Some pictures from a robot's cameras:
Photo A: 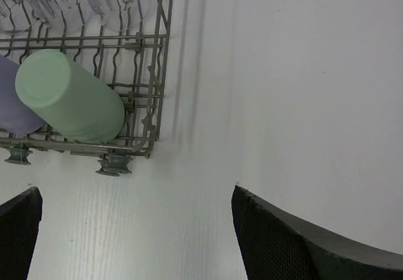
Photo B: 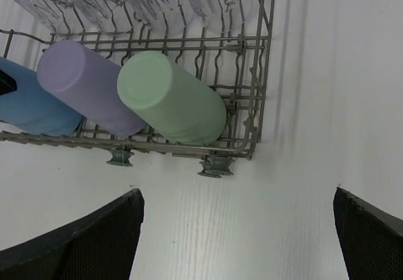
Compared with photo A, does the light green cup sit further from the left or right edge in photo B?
Left

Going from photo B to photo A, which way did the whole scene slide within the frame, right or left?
Left

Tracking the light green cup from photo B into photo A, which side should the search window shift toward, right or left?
Left

